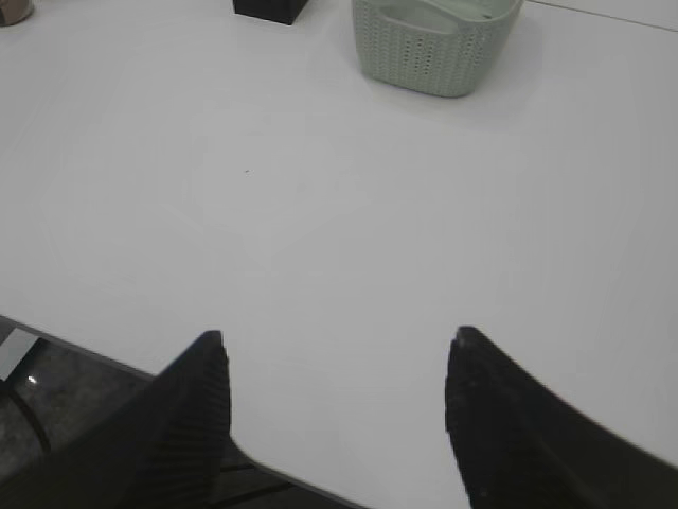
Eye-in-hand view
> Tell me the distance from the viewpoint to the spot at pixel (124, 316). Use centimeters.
approximately 36.9 centimeters
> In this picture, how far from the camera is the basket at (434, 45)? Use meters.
approximately 0.463 meters
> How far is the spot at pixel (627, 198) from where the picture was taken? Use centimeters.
approximately 44.1 centimeters
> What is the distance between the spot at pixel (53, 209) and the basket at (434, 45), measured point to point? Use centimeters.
approximately 35.1 centimeters
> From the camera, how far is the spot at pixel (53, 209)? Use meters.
approximately 0.426 meters
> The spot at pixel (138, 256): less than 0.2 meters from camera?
no
